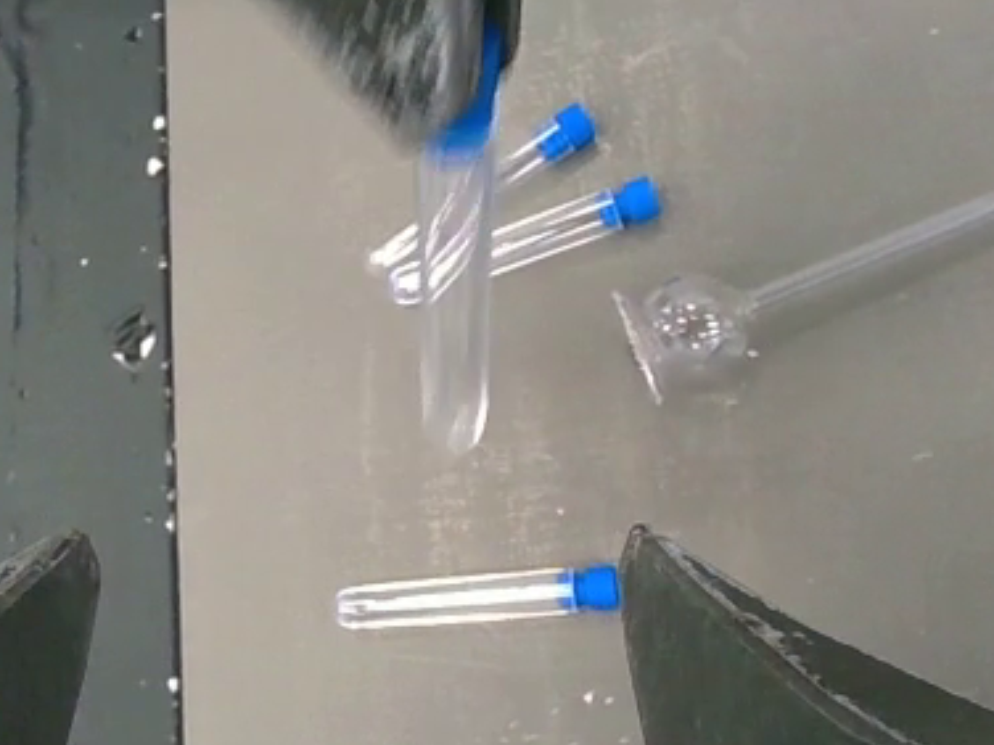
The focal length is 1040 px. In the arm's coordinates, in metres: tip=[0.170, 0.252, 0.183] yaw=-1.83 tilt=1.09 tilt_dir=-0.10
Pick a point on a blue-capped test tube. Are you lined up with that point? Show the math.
Blue-capped test tube: pixel (537, 593)
Spot straight below the gripper: (530, 597)
Offset right in the image ≈ 0.003 m
Offset up in the image ≈ 0.001 m
Image right, in the arm's axes = (cos(yaw), sin(yaw)) = (cos(-1.83), sin(-1.83)) = (-0.256, -0.967)
Image up, in the arm's axes = (-sin(yaw), cos(yaw)) = (0.967, -0.256)
Move = offset right · image right + offset up · image up = 0.003 · (-0.256, -0.967) + 0.001 · (0.967, -0.256) = (0.000, -0.003) m
Target = tip + move = (0.170, 0.252) + (0.000, -0.003) = (0.170, 0.249) m
Distance to move = √(0.000² + (-0.003)²) = 0.003 m
Lined up (within 0.02 m)? 0.003 < 0.02, so yes
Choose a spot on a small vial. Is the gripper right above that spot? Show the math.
Small vial: pixel (561, 138)
Spot straight below the gripper: (530, 597)
Offset right in the image ≈ 0.014 m
Offset up in the image ≈ 0.140 m
Image right, in the arm's axes = (cos(yaw), sin(yaw)) = (cos(-1.83), sin(-1.83)) = (-0.256, -0.967)
Image up, in the arm's axes = (-sin(yaw), cos(yaw)) = (0.967, -0.256)
Move = offset right · image right + offset up · image up = 0.014 · (-0.256, -0.967) + 0.140 · (0.967, -0.256) = (0.132, -0.049) m
Target = tip + move = (0.170, 0.252) + (0.132, -0.049) = (0.302, 0.203) m
Distance to move = √(0.132² + (-0.049)²) = 0.141 m
Lined up (within 0.02 m)? 0.141 ≥ 0.02, so no
